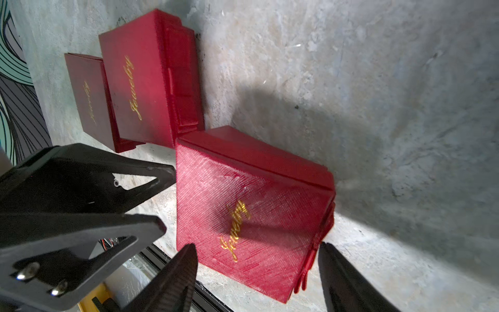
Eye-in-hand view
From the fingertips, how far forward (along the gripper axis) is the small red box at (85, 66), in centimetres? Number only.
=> 12.9
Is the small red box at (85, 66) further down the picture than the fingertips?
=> no
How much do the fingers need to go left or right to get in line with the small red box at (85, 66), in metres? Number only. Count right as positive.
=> -0.170
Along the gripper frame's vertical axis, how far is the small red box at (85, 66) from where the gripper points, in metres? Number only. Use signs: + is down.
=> -0.083
